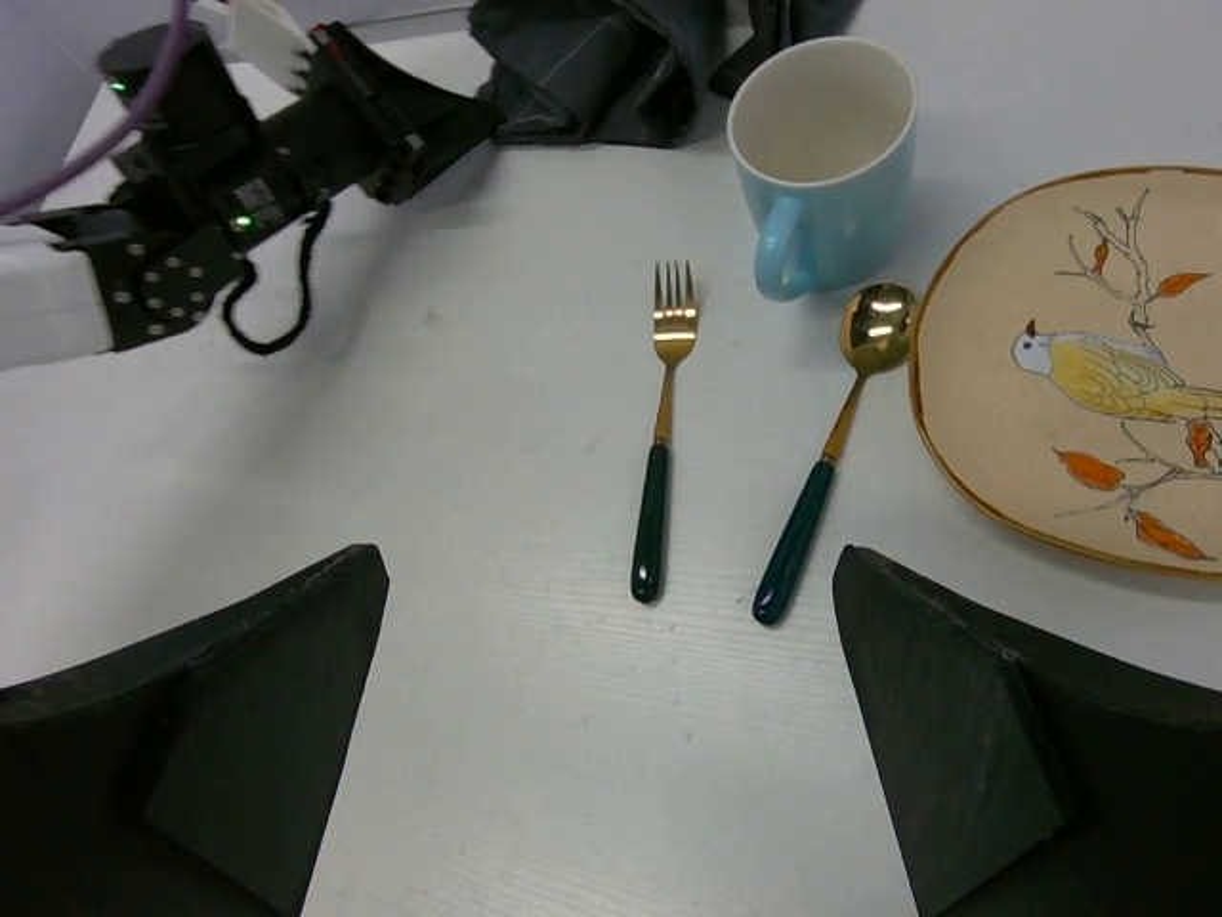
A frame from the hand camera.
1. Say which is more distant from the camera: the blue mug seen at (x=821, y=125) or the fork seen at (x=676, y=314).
The fork.
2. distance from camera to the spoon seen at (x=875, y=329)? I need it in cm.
36.8 cm.
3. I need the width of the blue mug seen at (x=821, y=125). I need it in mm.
73 mm.
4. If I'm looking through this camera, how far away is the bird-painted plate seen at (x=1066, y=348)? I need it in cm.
34.3 cm.
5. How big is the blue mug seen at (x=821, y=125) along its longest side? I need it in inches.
4.6 in.
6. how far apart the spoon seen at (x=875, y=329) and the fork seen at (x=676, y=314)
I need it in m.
0.111 m.
